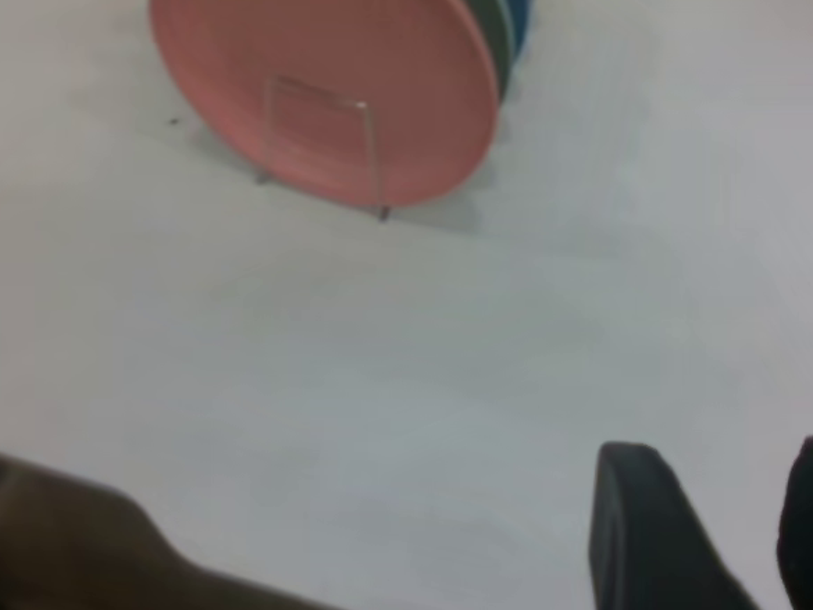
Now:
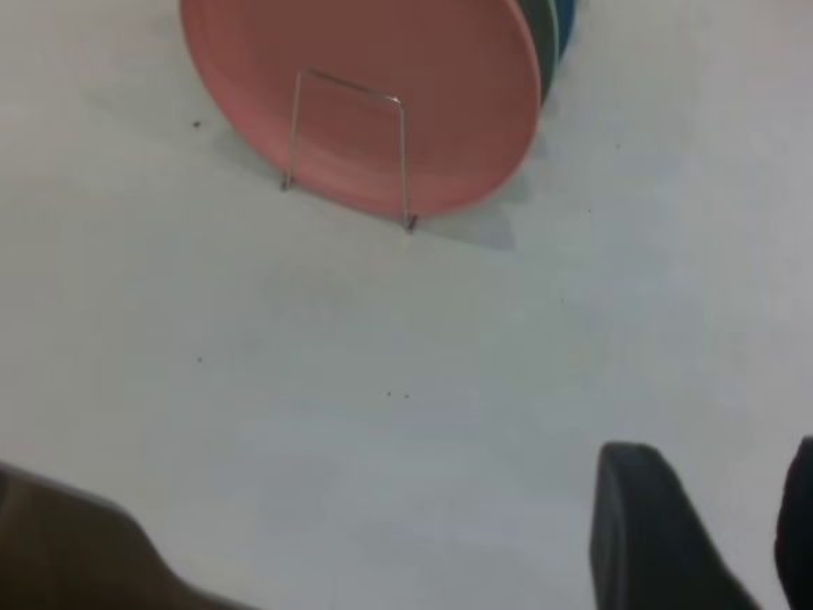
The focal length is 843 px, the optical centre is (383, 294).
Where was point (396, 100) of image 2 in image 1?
[363, 105]
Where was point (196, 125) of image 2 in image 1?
[173, 122]
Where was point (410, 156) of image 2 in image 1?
[379, 150]
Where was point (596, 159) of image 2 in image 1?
[557, 141]
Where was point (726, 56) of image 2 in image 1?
[680, 32]
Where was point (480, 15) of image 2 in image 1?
[437, 24]
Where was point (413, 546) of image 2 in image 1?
[394, 518]
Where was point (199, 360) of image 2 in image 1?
[188, 354]
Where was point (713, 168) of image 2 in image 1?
[668, 146]
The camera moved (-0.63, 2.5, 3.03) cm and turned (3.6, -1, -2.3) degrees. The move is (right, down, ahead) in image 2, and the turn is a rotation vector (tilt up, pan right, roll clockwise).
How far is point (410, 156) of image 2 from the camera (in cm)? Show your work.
In image 1: (379, 150)
Lens distortion: small
Without the rotation = (379, 150) rotated by (-3.6, 1, 2.3) degrees = (398, 204)
Parallax in y = 204 - 156 = 48 px
Pixels from centre = 204 - 294 = -90 px
Depth = (focal length * move down - pixels from centre * move ahead) / parallax = (843 * 2.5 - (-90) * 3.03) / 48 = (2107.5 - (-272.7)) / 48 = 2380.2 / 48 = 49.6 cm
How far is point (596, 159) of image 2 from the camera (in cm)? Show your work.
In image 1: (557, 141)
Lens distortion: small
Without the rotation = (557, 141) rotated by (-3.6, 1, 2.3) degrees = (576, 202)
Parallax in y = 202 - 159 = 43 px
Pixels from centre = 202 - 294 = -92 px
Depth = (focal length * move down - pixels from centre * move ahead) / parallax = (843 * 2.5 - (-92) * 3.03) / 43 = (2107.5 - (-278.76)) / 43 = 2386.26 / 43 = 55.5 cm
